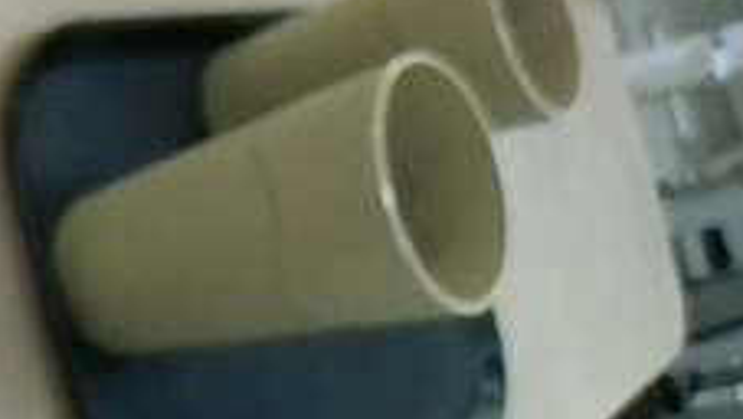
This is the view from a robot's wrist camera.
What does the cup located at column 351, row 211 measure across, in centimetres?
Around 7.0cm
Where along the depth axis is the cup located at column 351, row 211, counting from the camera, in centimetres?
Around 35.3cm
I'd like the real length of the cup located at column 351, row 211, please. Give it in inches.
Around 6.5in
